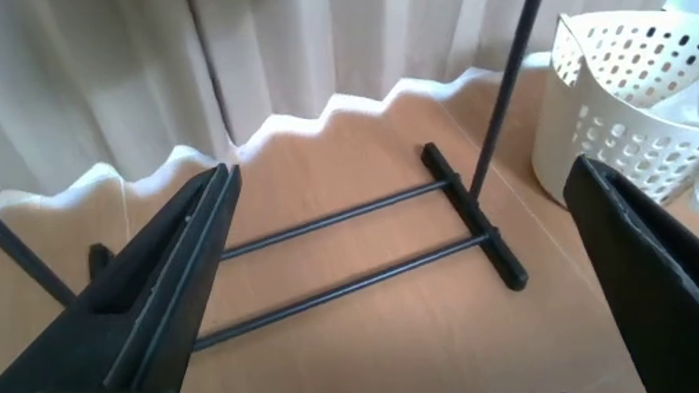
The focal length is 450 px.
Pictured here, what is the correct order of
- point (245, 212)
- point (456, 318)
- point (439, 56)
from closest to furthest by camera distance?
point (456, 318)
point (245, 212)
point (439, 56)

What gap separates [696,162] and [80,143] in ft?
3.91

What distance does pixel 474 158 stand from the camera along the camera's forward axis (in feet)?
3.64

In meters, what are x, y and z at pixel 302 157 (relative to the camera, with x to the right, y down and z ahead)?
(-0.114, -0.097, 1.117)

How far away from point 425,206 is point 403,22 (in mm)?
458

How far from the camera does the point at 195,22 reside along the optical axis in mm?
826

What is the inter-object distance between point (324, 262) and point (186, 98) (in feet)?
1.45

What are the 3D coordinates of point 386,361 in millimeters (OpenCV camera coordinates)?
(66, 292, 797)

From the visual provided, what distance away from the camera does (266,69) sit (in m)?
1.03

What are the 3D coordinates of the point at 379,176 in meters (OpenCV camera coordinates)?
(0.073, -0.048, 1.076)

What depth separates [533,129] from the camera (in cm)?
117.5

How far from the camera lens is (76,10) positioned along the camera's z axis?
768mm

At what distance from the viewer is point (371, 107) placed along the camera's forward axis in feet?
3.99

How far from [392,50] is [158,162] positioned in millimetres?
621

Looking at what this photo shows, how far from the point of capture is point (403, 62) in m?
1.20

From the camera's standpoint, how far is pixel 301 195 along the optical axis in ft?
3.41

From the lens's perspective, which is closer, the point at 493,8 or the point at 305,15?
the point at 305,15

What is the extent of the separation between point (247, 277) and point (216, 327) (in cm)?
11.1

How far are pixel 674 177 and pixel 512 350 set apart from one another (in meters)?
0.44

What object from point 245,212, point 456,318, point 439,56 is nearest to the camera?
point 456,318

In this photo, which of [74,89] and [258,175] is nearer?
[74,89]

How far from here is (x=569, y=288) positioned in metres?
0.88

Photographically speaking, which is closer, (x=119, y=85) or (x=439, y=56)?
(x=119, y=85)
